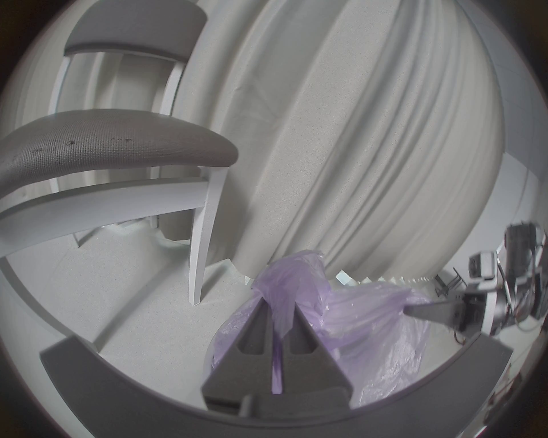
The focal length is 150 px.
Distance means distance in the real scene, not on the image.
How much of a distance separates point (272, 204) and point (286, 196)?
46 millimetres

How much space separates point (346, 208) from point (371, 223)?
214mm

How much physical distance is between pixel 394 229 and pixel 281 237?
1.886 ft

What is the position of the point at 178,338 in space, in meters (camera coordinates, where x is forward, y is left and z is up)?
(0.278, 0.246, -0.309)

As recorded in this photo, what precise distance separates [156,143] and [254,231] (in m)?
0.374

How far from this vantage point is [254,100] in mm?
243

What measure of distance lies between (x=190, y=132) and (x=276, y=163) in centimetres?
26.4

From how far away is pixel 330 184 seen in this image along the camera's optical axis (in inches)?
15.79

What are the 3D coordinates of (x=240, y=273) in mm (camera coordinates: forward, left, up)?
(548, 124, -211)

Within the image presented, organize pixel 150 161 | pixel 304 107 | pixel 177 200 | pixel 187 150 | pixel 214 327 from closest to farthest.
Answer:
pixel 150 161, pixel 187 150, pixel 177 200, pixel 304 107, pixel 214 327

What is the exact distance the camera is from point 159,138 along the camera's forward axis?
0.098 meters

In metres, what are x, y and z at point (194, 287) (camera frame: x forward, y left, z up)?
(0.318, 0.193, -0.167)

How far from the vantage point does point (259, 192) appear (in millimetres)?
412

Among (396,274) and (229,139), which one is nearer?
(229,139)

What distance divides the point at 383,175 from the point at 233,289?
0.595m

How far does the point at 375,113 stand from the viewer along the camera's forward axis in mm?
280

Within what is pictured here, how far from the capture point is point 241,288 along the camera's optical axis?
1.635ft

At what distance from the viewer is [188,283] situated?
1.378ft

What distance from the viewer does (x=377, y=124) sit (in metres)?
0.280

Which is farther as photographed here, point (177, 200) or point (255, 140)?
point (255, 140)

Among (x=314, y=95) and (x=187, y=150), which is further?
(x=314, y=95)

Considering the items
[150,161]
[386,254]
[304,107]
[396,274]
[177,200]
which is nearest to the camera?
[150,161]

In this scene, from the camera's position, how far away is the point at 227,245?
501mm
